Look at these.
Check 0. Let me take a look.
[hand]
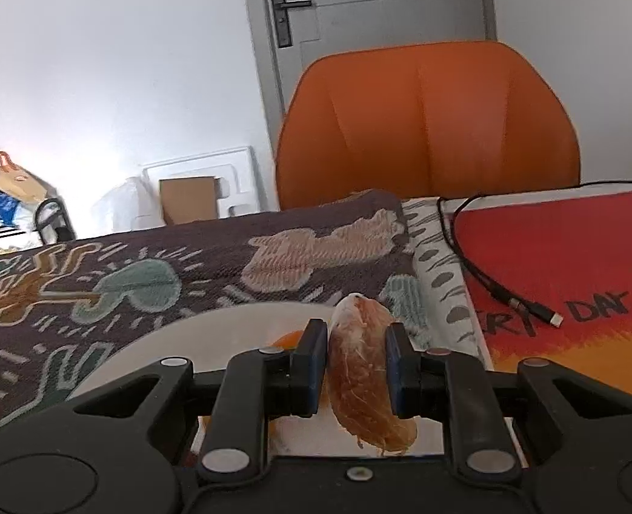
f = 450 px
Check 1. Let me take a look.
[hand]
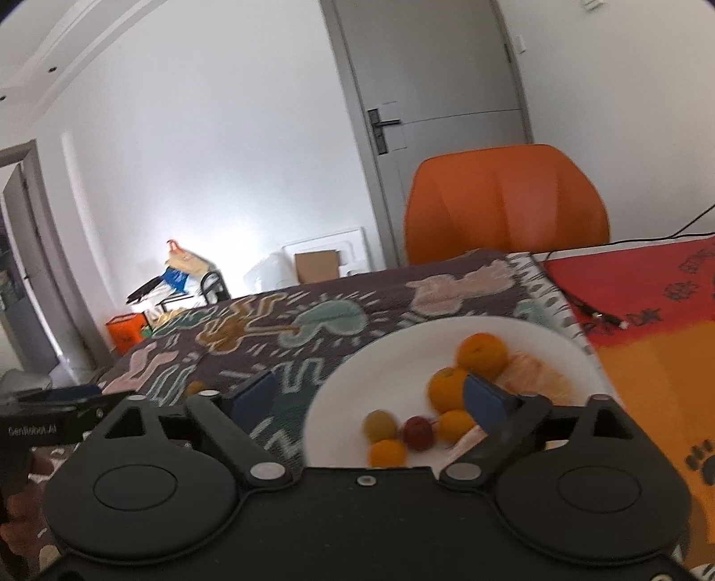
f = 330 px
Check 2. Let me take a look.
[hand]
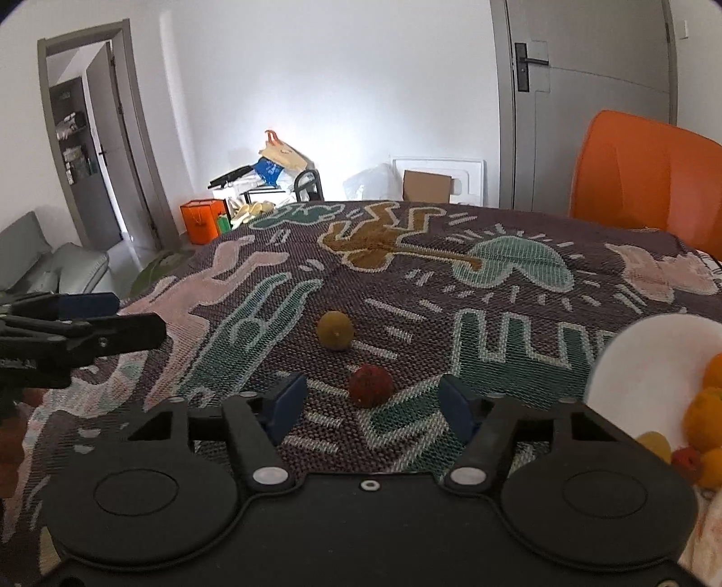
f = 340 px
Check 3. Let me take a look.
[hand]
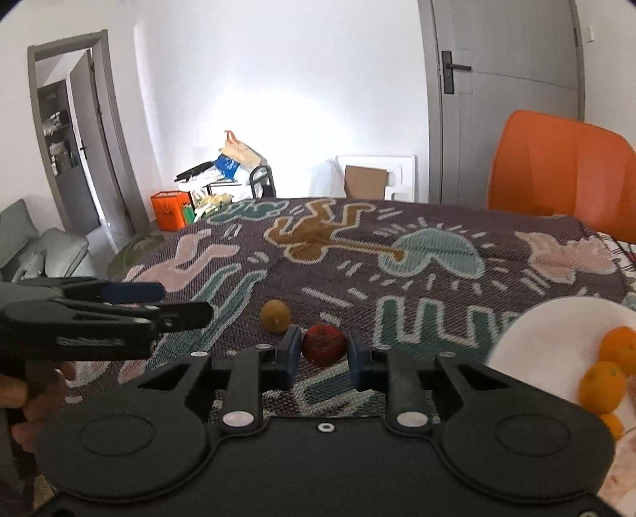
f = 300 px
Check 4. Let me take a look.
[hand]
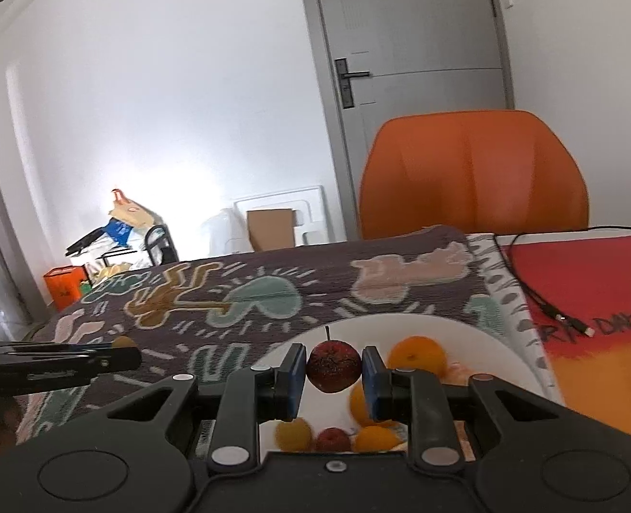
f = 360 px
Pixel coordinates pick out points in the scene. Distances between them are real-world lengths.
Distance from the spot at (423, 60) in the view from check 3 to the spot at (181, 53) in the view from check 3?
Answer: About 1701 mm, straight-line.
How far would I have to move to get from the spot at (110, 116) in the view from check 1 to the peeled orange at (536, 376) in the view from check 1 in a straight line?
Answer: The distance is about 2637 mm.
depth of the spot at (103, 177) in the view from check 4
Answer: Close to 1907 mm.
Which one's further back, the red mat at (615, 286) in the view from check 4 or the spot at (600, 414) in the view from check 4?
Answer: The red mat at (615, 286) in the view from check 4 is further.
